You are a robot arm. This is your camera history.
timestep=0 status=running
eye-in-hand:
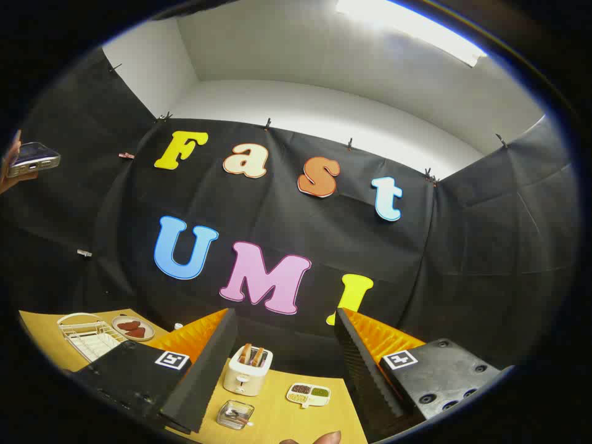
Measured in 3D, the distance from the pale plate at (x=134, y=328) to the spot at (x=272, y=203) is 932 millimetres.
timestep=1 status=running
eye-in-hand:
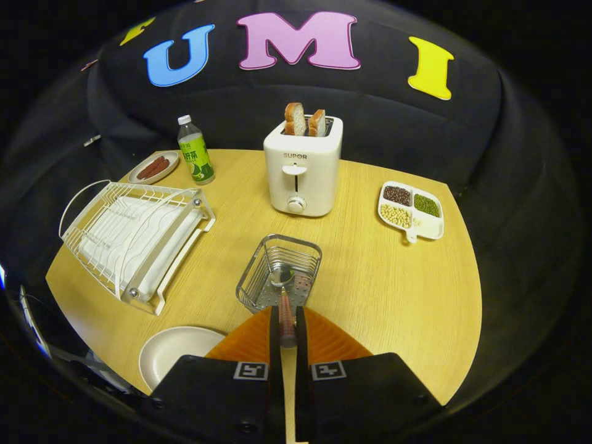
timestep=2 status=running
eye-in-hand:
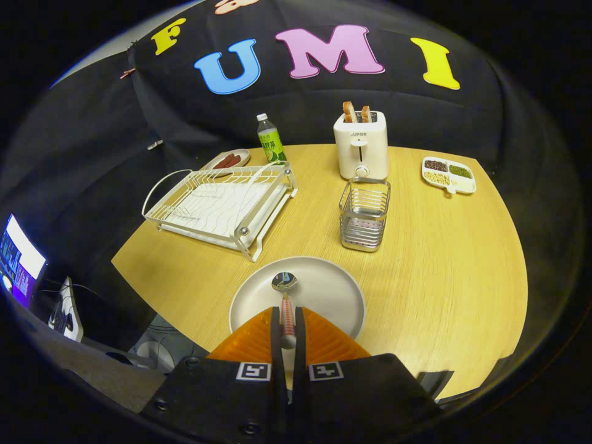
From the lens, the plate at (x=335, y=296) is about 282 millimetres away.
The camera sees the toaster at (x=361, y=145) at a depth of 387 millimetres.
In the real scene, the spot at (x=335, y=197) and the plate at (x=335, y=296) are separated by 268 millimetres, point to point.
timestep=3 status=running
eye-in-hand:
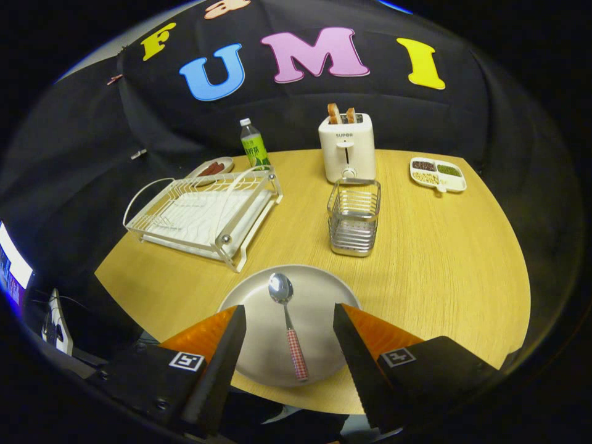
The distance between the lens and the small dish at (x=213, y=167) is 740 millimetres.
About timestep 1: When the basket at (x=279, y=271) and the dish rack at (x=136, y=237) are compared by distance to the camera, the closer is the basket.
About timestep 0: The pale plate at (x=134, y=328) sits 519 millimetres from the camera.
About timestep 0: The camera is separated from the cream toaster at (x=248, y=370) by 413 millimetres.
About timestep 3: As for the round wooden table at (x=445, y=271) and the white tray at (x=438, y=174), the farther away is the white tray.
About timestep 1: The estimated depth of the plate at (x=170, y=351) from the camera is 196 millimetres.
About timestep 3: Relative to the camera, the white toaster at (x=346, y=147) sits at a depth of 384 millimetres.
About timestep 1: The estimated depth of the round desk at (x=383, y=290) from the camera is 273 millimetres.
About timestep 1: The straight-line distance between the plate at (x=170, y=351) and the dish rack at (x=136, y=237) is 297 millimetres.
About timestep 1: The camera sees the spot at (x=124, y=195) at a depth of 450 millimetres.
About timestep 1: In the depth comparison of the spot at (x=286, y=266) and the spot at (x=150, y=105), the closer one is the spot at (x=286, y=266).
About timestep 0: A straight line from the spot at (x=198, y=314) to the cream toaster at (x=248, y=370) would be 457 millimetres long.
